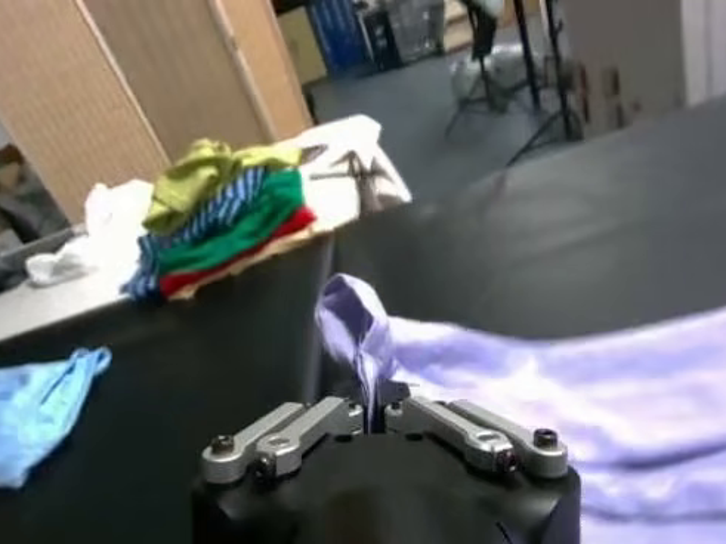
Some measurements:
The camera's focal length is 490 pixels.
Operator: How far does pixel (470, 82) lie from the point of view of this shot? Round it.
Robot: 357 cm
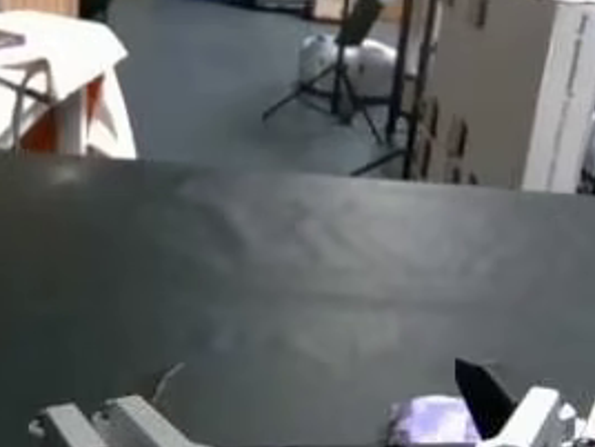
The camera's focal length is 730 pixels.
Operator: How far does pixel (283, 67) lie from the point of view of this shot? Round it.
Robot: 429 cm
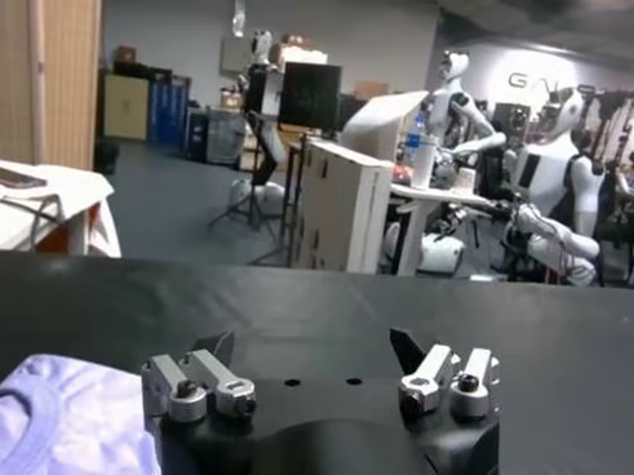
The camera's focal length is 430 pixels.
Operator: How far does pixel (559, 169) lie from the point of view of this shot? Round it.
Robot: 191 cm
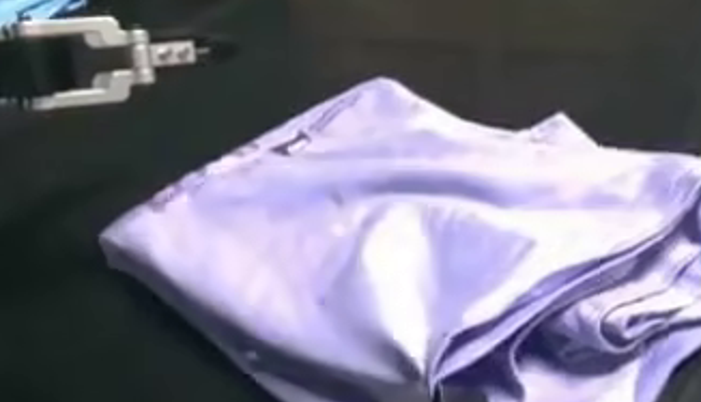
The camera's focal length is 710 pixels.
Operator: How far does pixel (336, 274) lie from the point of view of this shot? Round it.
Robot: 28 cm
